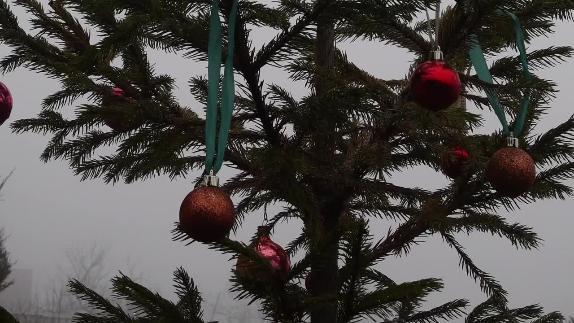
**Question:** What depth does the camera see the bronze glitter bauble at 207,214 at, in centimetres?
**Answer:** Looks like 83.1 cm.

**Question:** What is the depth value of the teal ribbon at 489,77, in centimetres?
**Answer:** Approximately 100.4 cm.

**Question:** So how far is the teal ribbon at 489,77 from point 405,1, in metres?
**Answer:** roughly 0.167 m

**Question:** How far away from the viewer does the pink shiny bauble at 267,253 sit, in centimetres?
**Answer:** About 103.4 cm from the camera.

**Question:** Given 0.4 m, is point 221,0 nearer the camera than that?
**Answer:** Nope

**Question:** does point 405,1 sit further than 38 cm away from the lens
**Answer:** Yep

